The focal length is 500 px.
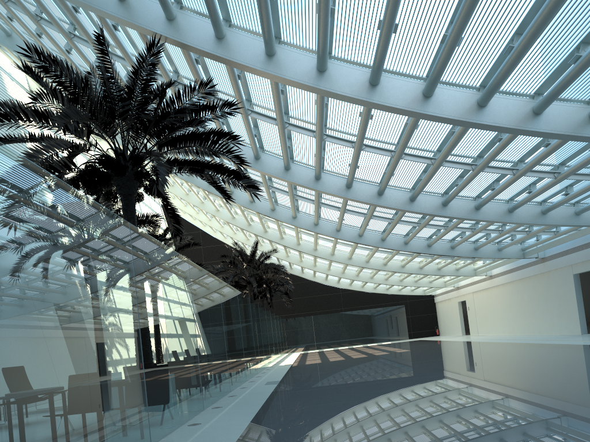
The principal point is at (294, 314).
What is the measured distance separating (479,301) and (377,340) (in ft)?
33.7

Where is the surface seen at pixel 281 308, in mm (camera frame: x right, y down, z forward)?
(-1070, -489, 39702)

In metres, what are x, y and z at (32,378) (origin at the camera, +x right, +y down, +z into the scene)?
(-1.86, 0.46, 3.56)

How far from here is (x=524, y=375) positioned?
348 inches

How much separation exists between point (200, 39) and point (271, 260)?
99.8 ft

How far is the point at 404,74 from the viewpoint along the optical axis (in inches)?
350

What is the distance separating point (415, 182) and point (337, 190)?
226 cm

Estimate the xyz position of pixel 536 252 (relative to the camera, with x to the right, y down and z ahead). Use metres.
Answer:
(9.37, -2.41, 19.53)

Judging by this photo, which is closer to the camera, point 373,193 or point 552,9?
point 552,9

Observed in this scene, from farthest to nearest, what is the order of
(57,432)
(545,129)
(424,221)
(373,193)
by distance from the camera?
(424,221) > (373,193) > (545,129) > (57,432)

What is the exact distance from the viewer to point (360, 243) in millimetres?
20913

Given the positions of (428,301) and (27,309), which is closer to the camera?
(27,309)

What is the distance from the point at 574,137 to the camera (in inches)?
344

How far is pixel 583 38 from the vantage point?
23.4ft

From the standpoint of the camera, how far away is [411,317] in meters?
39.3

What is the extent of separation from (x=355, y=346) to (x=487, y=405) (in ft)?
101

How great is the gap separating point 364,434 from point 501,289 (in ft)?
74.7

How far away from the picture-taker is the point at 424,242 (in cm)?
2080

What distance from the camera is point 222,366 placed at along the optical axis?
10.8 meters

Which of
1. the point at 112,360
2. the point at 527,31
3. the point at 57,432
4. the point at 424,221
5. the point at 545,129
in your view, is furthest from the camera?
the point at 424,221

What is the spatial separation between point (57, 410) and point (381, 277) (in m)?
30.2

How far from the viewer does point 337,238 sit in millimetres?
20967

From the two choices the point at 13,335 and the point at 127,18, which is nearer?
the point at 13,335
